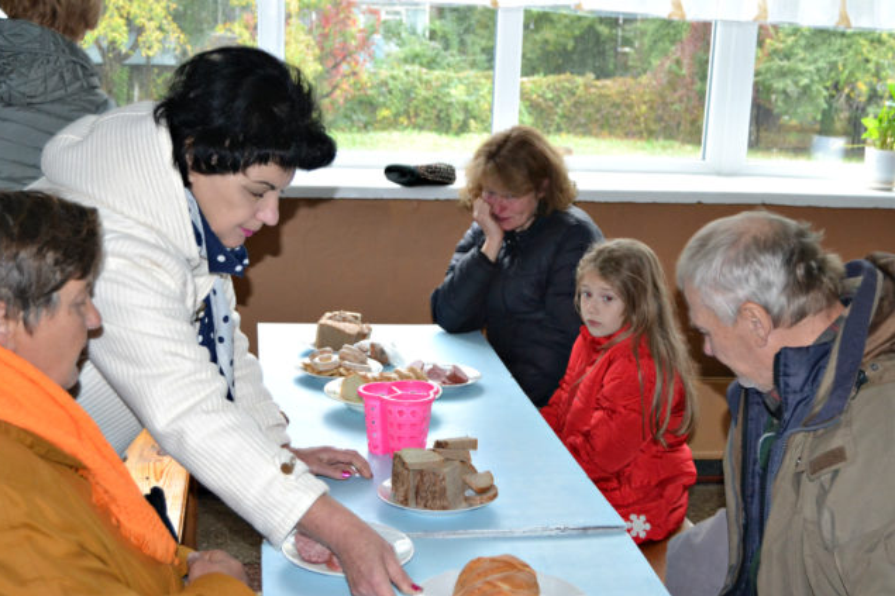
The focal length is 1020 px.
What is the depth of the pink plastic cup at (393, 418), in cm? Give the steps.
Opposite edges: (357, 390), (440, 390)
True span ≈ 17.6 cm
Apparent span = 440 − 357 = 83 px
Depth = focal length × true span ÷ apparent span = 1020 × 17.6 ÷ 83 = 216.3 cm
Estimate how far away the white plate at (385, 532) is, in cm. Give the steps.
Opposite edges: (286, 559), (411, 540)
True span ≈ 21.2 cm
Apparent span = √((411 − 286)² + (559 − 540)²) = 126 px
Depth = focal length × true span ÷ apparent span = 1020 × 21.2 ÷ 126 = 171.6 cm
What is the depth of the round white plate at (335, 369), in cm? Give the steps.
Opposite edges: (298, 368), (383, 369)
True span ≈ 23.3 cm
Apparent span = √((383 − 298)² + (369 − 368)²) = 85 px
Depth = focal length × true span ÷ apparent span = 1020 × 23.3 ÷ 85 = 279.6 cm
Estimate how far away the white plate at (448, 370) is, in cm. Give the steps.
Opposite edges: (420, 368), (481, 373)
True span ≈ 16.7 cm
Apparent span = √((481 − 420)² + (373 − 368)²) = 61 px
Depth = focal length × true span ÷ apparent span = 1020 × 16.7 ÷ 61 = 279.2 cm
